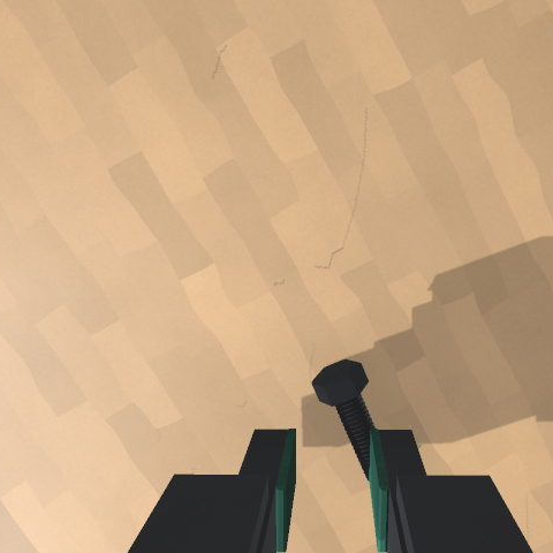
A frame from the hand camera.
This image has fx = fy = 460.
The sideways and vertical offset from the gripper's axis to the spot at <466, 406> is 3.8cm right and 0.8cm up.
On the wrist cam picture, the bolt @ <351, 409> is away from where the fingers aim, vertically, by 1.2cm up.
From where the picture was taken, the bolt @ <351, 409> is about 12.2cm away.
The spot at <430, 411> lies roughly 3.1cm from the fingertips.
In the left-right direction, the bolt @ <351, 409> is displaced from the claw by 0.5cm right.
